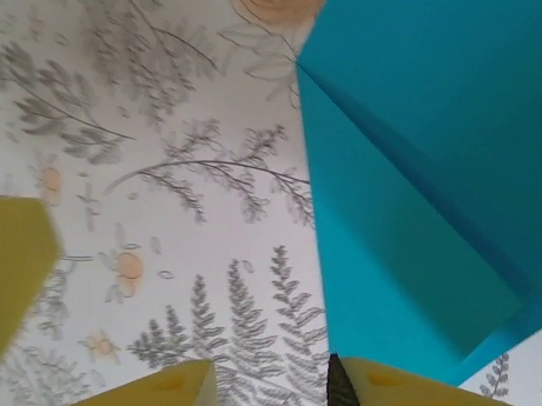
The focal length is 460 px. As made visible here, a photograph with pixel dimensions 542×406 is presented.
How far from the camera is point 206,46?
16.2cm

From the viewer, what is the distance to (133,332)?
0.20 metres

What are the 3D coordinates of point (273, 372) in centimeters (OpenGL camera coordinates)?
(0.1, -6.1, -16.5)

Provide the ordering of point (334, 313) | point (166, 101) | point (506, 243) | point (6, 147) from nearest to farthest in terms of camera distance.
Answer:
point (506, 243)
point (334, 313)
point (166, 101)
point (6, 147)

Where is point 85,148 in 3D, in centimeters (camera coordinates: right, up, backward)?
(-8.0, 2.3, -19.7)

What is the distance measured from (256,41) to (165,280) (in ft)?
0.32

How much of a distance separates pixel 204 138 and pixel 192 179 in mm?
16

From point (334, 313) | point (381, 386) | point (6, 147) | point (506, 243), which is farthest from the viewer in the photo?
point (6, 147)

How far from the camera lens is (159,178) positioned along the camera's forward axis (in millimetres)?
180

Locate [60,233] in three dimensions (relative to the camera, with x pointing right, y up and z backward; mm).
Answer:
(-97, -14, -212)

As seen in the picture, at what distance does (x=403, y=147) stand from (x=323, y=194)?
0.096 feet

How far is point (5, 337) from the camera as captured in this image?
0.09 metres

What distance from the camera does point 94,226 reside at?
0.657ft

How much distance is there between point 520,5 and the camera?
114 mm

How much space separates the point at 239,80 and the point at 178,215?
57 mm

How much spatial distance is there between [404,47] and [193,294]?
0.12m

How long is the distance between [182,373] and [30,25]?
19.0cm

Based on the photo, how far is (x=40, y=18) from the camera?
20.1 cm

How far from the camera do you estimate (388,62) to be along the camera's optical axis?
0.434 feet

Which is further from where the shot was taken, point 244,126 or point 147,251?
point 147,251

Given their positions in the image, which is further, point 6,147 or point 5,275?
point 6,147

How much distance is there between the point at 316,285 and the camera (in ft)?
0.50

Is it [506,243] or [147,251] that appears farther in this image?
[147,251]
